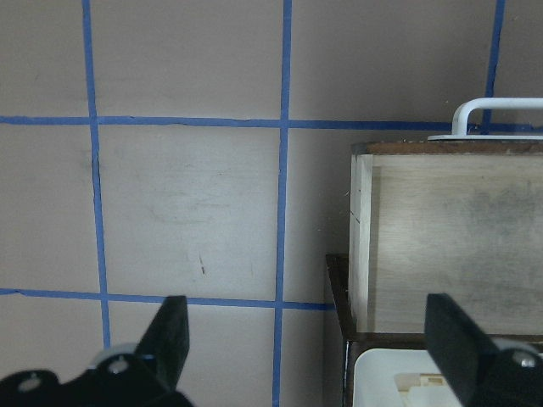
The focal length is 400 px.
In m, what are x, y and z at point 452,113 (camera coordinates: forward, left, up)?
(0.470, -0.207, 0.106)

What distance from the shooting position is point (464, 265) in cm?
37.1

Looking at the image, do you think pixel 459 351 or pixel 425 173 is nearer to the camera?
pixel 459 351

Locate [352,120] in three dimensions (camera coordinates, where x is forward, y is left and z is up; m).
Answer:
(0.477, -0.089, 0.098)

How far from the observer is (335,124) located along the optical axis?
1.571ft

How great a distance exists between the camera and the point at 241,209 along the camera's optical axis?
0.504 metres

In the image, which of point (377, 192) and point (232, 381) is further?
point (232, 381)

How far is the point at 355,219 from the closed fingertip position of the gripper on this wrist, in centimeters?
21.0

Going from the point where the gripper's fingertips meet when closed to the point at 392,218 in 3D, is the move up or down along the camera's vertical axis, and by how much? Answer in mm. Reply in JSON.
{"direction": "up", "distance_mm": 24}

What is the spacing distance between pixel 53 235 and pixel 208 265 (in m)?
0.210

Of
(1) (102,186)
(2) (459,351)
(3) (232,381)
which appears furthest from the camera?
(3) (232,381)

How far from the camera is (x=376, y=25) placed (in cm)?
45.6

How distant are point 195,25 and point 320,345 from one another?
1.422ft

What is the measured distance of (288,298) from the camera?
522 millimetres

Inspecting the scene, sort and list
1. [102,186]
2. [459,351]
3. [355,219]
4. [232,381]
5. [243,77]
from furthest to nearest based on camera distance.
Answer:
[232,381], [102,186], [243,77], [355,219], [459,351]

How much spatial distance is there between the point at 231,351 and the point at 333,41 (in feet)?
1.374

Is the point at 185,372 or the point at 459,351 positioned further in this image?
the point at 185,372

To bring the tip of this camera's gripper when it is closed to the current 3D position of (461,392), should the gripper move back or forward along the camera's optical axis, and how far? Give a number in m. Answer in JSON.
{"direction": "back", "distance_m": 0.045}

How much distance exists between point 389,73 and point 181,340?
1.371ft

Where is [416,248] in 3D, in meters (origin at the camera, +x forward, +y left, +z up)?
(0.372, -0.129, -0.043)

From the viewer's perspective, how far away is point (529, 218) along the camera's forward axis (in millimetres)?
362

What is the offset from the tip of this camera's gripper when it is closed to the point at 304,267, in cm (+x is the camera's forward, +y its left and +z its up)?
(35.4, -2.2, -4.6)

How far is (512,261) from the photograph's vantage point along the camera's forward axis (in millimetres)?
368

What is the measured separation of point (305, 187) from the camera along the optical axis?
0.495m

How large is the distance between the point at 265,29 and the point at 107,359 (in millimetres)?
438

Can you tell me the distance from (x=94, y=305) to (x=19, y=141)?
0.236 meters

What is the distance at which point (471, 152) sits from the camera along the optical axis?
11.52 inches
